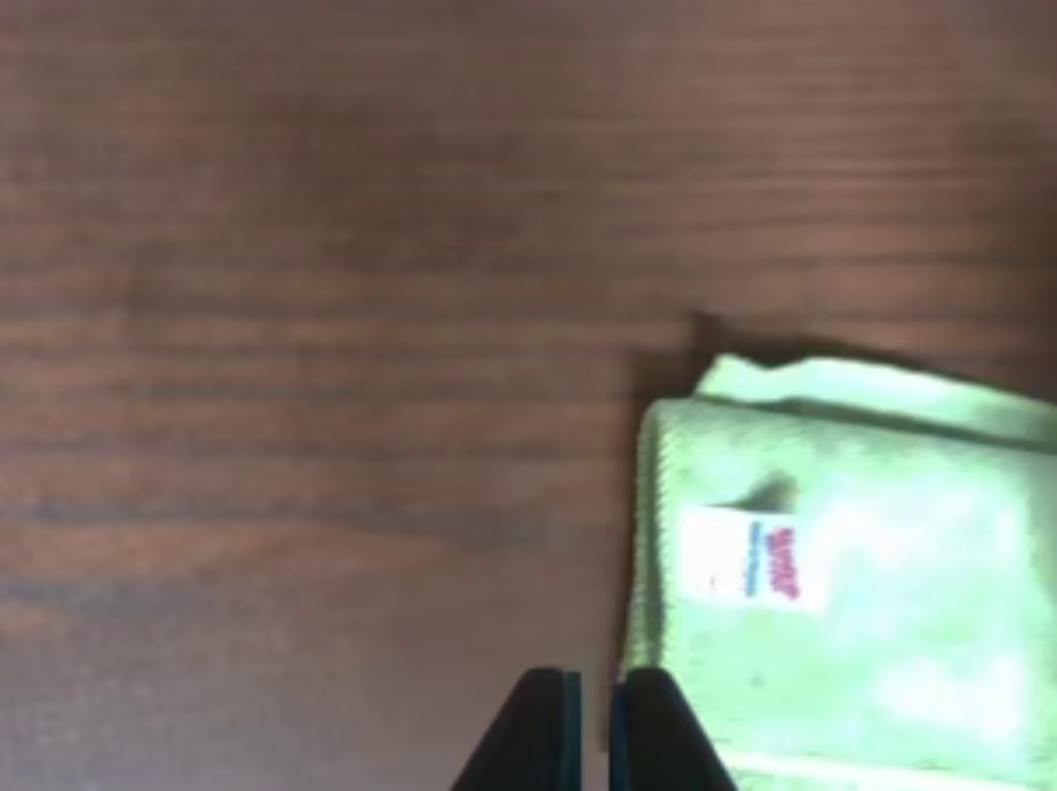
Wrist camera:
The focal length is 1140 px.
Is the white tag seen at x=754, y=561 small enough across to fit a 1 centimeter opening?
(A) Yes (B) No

(B) No

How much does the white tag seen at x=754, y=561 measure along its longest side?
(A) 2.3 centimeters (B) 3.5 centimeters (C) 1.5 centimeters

(B) 3.5 centimeters

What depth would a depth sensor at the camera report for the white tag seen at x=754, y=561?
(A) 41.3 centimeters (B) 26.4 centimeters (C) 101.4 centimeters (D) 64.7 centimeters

(B) 26.4 centimeters

